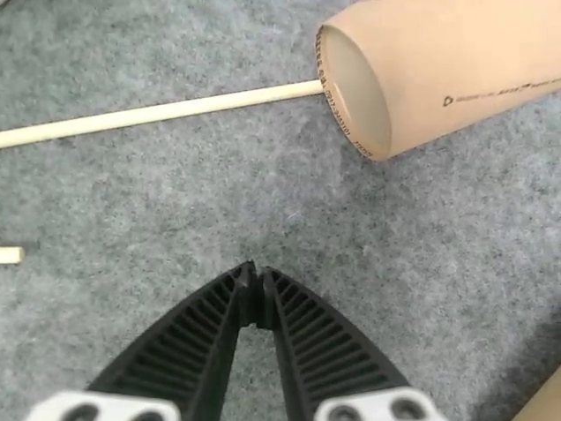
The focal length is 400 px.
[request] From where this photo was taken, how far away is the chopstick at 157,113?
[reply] 15.8 cm
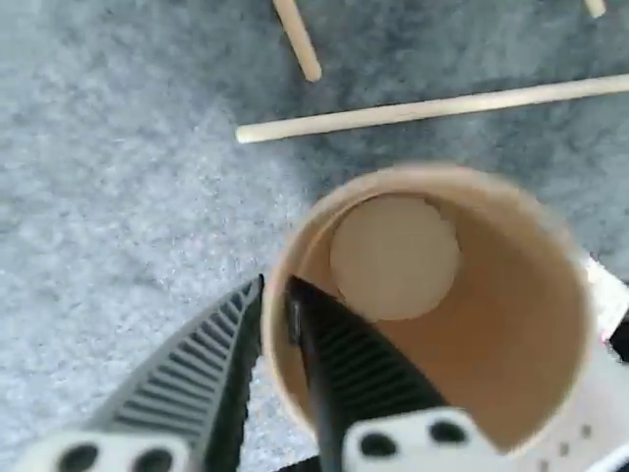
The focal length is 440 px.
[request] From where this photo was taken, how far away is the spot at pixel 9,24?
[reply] 12.6 cm
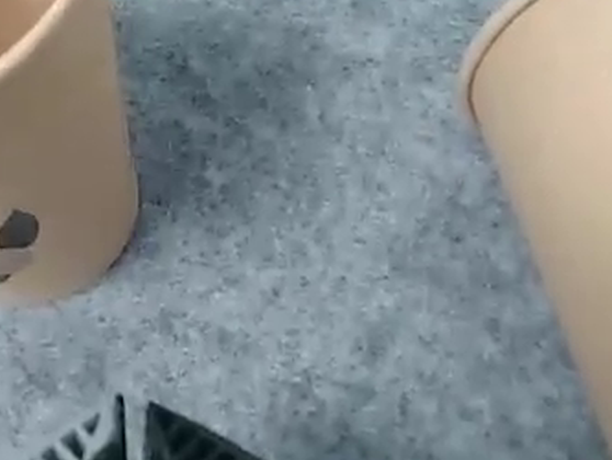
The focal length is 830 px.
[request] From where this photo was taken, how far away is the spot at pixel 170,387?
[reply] 15.6 cm
